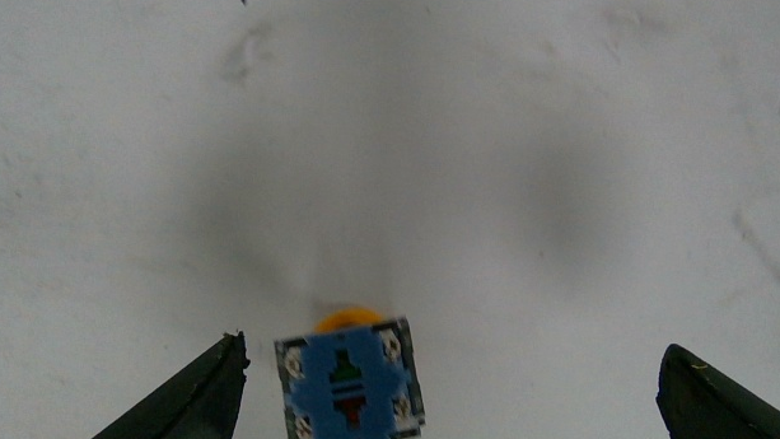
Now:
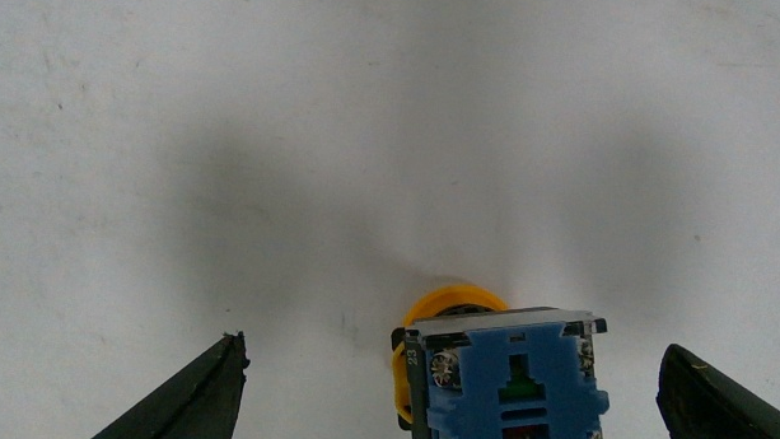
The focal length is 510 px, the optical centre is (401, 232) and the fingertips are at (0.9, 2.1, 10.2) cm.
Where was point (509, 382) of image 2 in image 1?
[336, 368]
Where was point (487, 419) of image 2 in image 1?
[322, 395]
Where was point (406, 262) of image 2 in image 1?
[309, 295]
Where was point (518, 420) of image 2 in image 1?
[344, 394]
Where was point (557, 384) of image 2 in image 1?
[369, 367]
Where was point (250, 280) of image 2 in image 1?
[182, 321]
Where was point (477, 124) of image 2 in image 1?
[358, 181]
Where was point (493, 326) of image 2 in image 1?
[328, 331]
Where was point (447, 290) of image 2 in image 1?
[341, 313]
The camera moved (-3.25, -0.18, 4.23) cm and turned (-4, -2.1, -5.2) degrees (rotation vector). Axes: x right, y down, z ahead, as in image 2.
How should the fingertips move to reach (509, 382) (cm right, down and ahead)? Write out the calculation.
Match in image 1: (336, 368)
Lens distortion: small
With the camera's turn undone = (336, 368) rotated by (4, 2.1, 5.2) degrees = (346, 325)
Disparity in x = 346 - 509 = -163 px
Pixels from centre = 346 - 401 = -55 px
Depth = (focal length × move right - pixels from centre × move ahead) / disparity = (510 × (-3.25) - (-55) × 4.23) / (-163) = (-1657.5 - (-232.65)) / (-163) = -1424.85 / (-163) = 8.7 cm
Right of the camera = (x - centre x) × depth / focal length = (509 - 401) × 8.7 / 510 = 1.8 cm
Down from the camera = (y - centre y) × depth / focal length = (382 - 232) × 8.7 / 510 = 2.6 cm
Offset = (right, down, depth) - fingertips = (1.8, 2.6, 8.7) - (0.9, 2.1, 10.2) = (0.9, 0.5, -1.5) cm
Would closing now pinch that exact spot? yes
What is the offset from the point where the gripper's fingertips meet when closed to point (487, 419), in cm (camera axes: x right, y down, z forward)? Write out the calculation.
Match in image 1: (322, 395)
Lens distortion: small
With the camera's turn undone = (322, 395) rotated by (4, 2.1, 5.2) degrees = (330, 349)
Disparity in x = 330 - 487 = -157 px
Pixels from centre = 330 - 401 = -71 px
Depth = (focal length × move right - pixels from centre × move ahead) / disparity = (510 × (-3.25) - (-71) × 4.23) / (-157) = (-1657.5 - (-300.33)) / (-157) = -1357.17 / (-157) = 8.6 cm
Right of the camera = (x - centre x) × depth / focal length = (487 - 401) × 8.6 / 510 = 1.5 cm
Down from the camera = (y - centre y) × depth / focal length = (419 - 232) × 8.6 / 510 = 3.2 cm
Offset = (right, down, depth) - fingertips = (1.5, 3.2, 8.6) - (0.9, 2.1, 10.2) = (0.6, 1.1, -1.6) cm
Would closing now pinch that exact spot? yes
